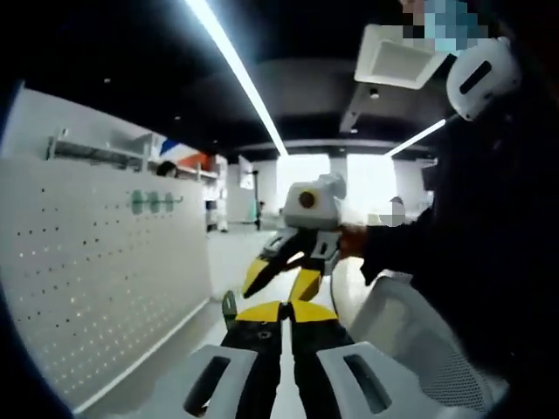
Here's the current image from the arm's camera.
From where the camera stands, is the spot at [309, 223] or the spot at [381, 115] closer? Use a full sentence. Comparing the spot at [309, 223] and the spot at [381, 115], the smaller distance from the camera belongs to the spot at [309, 223].
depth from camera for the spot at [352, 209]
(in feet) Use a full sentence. From where the picture was taken, the spot at [352, 209] is about 16.6 ft away.
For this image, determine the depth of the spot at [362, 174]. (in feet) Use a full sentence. The estimated depth of the spot at [362, 174] from the camera is 16.4 ft.
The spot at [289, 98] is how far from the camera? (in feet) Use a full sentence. The spot at [289, 98] sits 9.5 ft from the camera.
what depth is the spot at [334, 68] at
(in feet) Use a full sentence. The camera depth at the spot at [334, 68] is 6.6 ft.
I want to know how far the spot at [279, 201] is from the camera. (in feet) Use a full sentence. The depth of the spot at [279, 201] is 17.7 ft.
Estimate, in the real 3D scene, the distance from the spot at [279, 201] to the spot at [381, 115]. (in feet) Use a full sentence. Taking depth into account, the spot at [279, 201] and the spot at [381, 115] are 11.8 ft apart.
